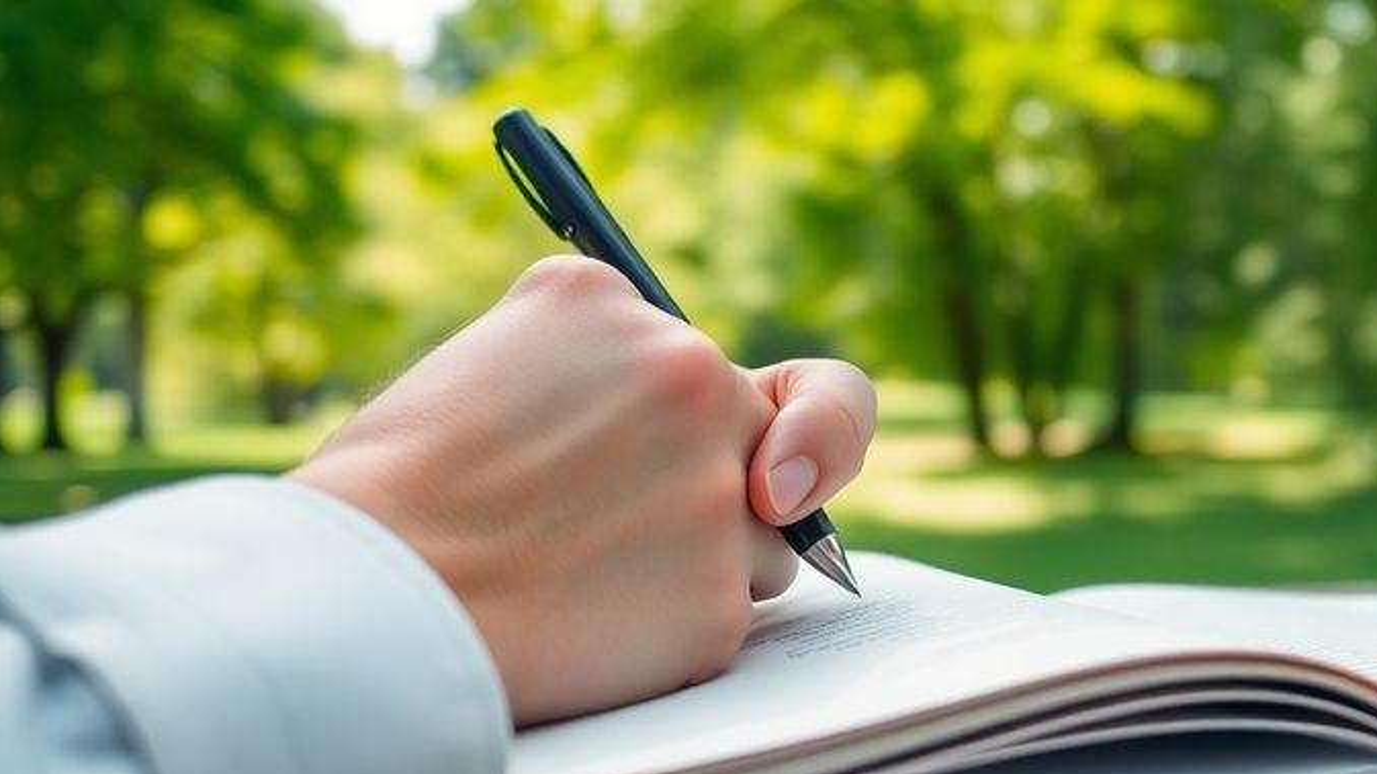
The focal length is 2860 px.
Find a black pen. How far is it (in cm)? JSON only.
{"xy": [616, 252], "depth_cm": 54.2}
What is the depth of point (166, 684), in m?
0.380
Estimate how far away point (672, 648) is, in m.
0.502
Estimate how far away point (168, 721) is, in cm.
37.7
